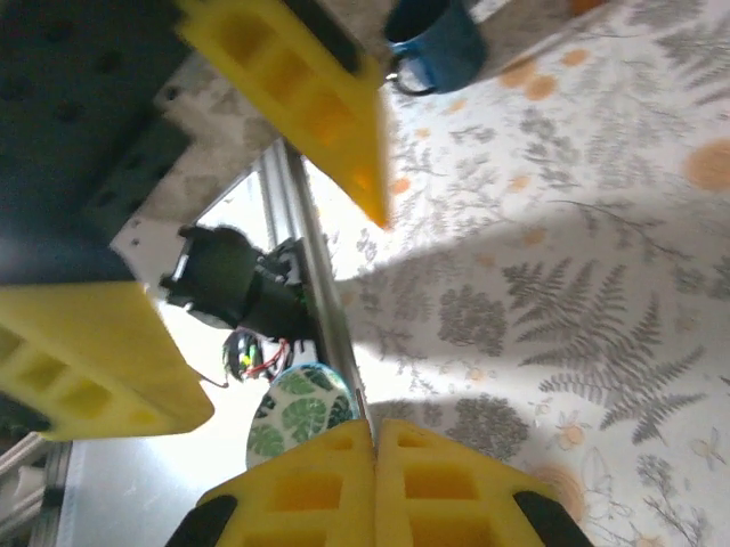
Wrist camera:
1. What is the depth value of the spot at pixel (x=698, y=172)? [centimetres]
30.9 centimetres
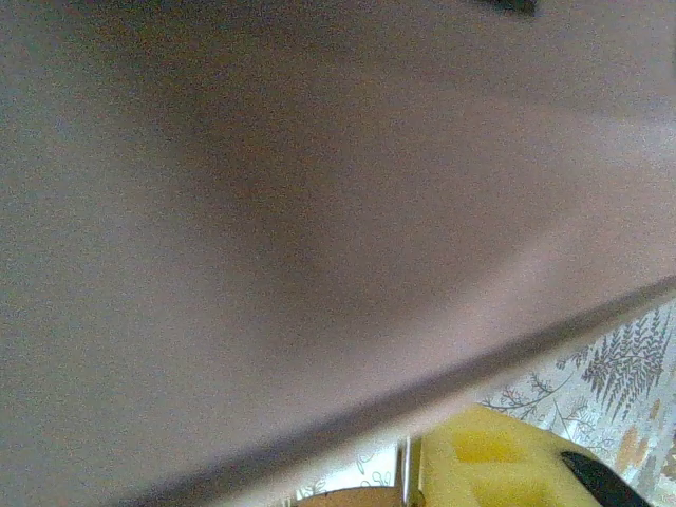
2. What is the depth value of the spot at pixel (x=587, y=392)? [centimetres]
25.4 centimetres
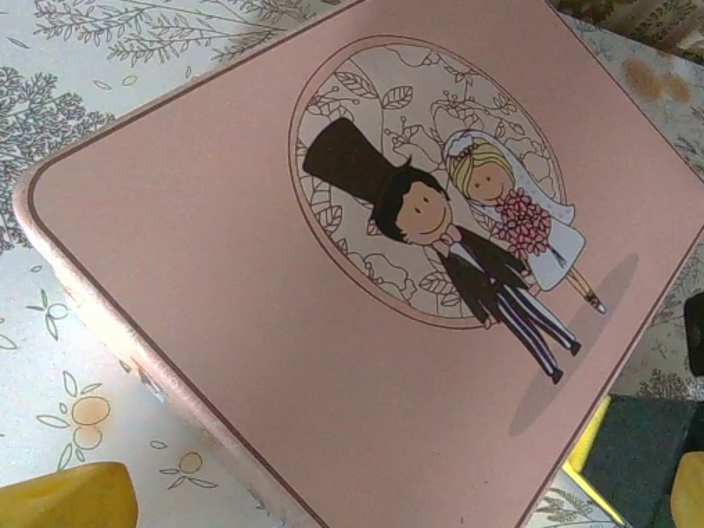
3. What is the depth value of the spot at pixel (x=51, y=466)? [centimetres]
20.3 centimetres
